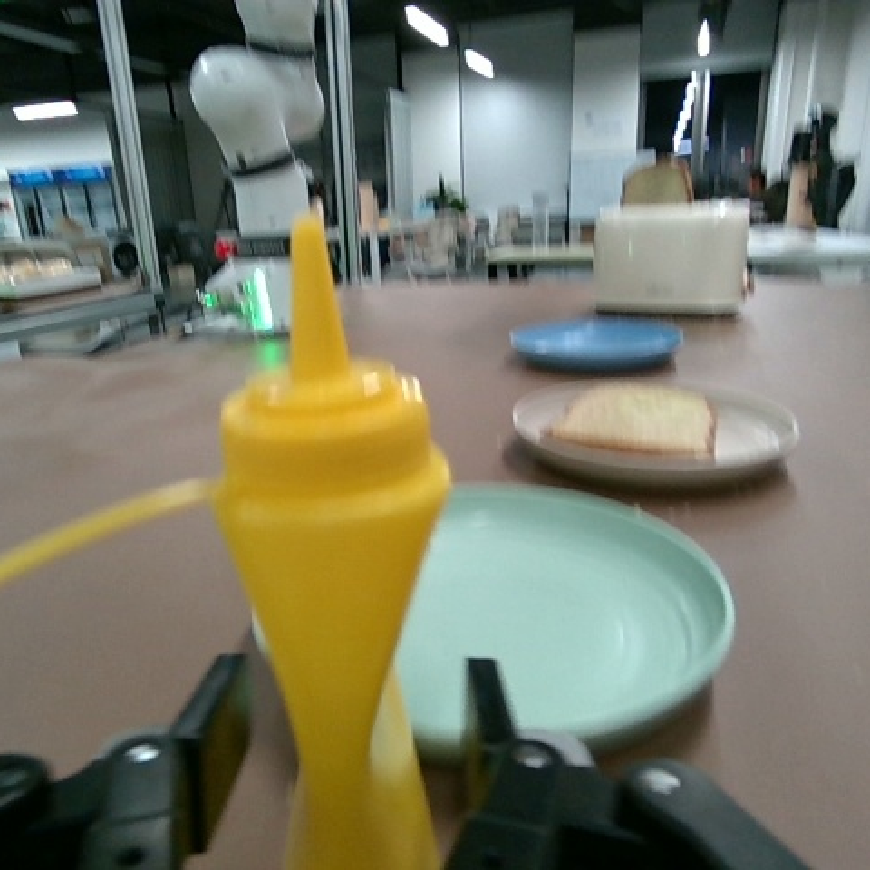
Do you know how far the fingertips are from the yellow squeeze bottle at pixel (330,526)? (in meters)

~0.070 meters

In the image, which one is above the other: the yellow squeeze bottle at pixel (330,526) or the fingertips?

the yellow squeeze bottle at pixel (330,526)

